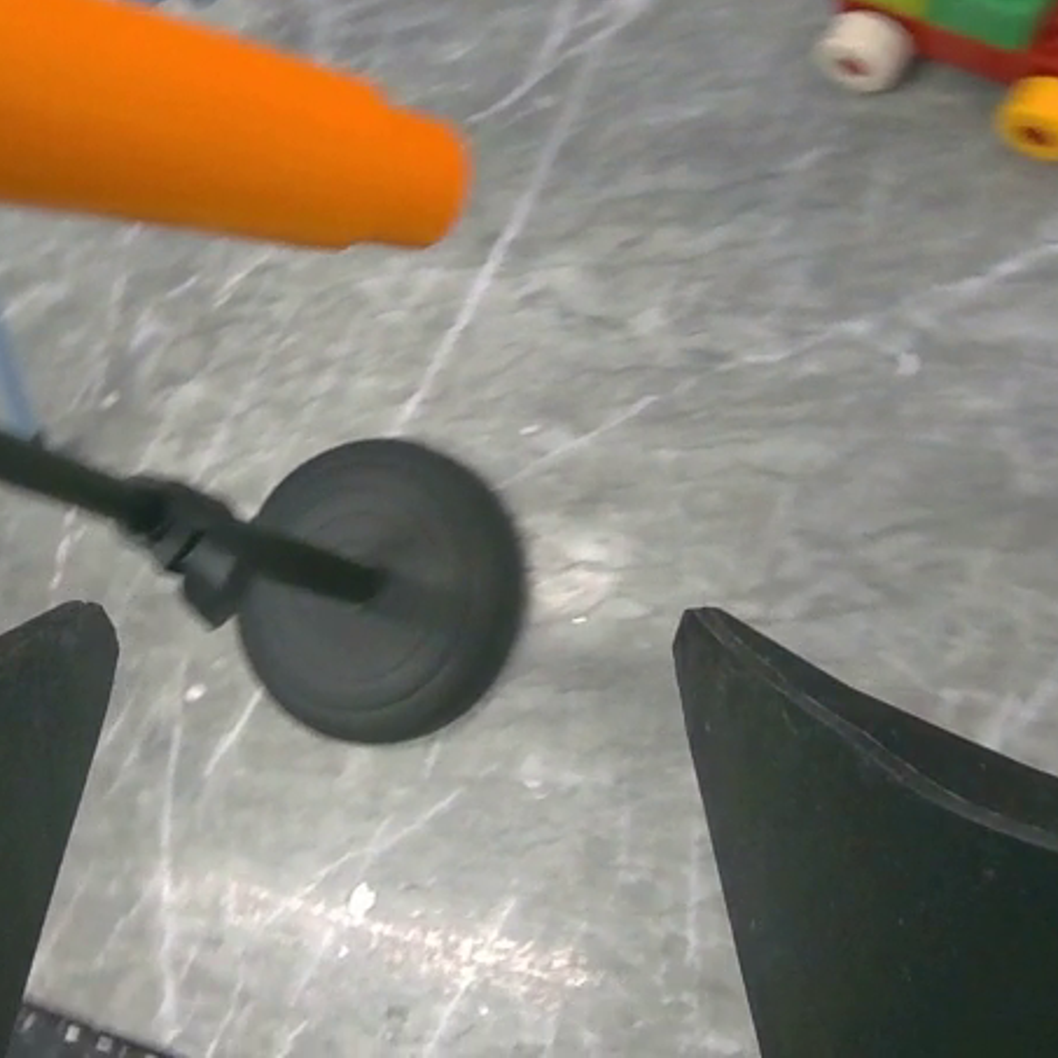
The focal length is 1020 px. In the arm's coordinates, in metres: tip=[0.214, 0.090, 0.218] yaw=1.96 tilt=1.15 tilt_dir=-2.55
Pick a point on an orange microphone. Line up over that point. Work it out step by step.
Orange microphone: pixel (31, 94)
Spot straight below the gripper: (670, 684)
Error right in the image ≈ -0.028 m
Error up in the image ≈ 0.064 m
Image right, in the arm's axes = (cos(yaw), sin(yaw)) = (cos(1.96), sin(1.96)) = (-0.379, 0.925)
Image up, in the arm's axes = (-sin(yaw), cos(yaw)) = (-0.925, -0.379)
Move = error right × image right + error up × image up = -0.028 × (-0.379, 0.925) + 0.064 × (-0.925, -0.379) = (-0.049, -0.050) m
Target = tip + move = (0.214, 0.090) + (-0.049, -0.050) = (0.165, 0.040) m
Length of the move = √((-0.049)² + (-0.050)²) = 0.070 m
Lined up before the move (within 0.02 m)? 0.070 ≥ 0.02, so no
